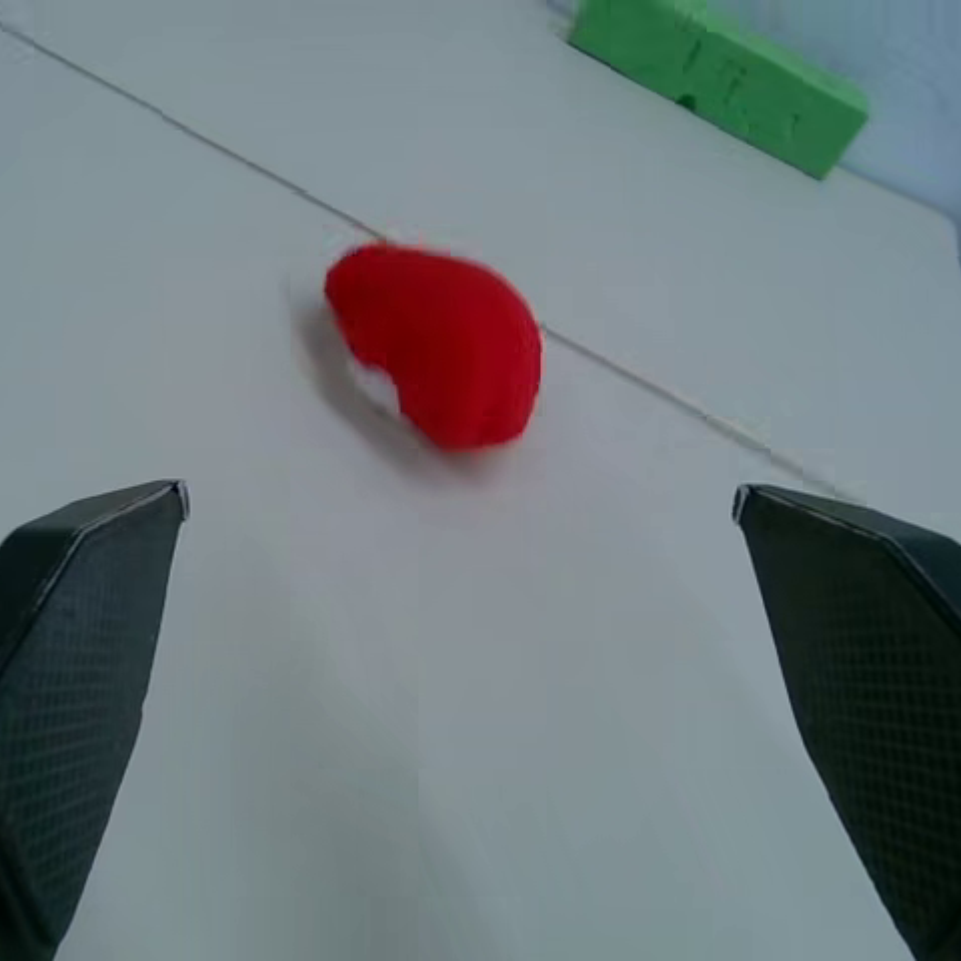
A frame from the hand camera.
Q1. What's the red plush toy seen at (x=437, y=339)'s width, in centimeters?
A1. 4.2 centimeters, roughly.

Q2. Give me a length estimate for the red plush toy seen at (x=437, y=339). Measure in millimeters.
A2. I'd put the red plush toy seen at (x=437, y=339) at 68 millimeters.

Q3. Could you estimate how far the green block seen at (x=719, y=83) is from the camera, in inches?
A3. Estimated at 20.0 inches.

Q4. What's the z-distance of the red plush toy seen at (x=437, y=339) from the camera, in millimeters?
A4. About 203 millimeters.

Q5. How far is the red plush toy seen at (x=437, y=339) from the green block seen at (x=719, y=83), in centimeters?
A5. About 42.2 centimeters apart.

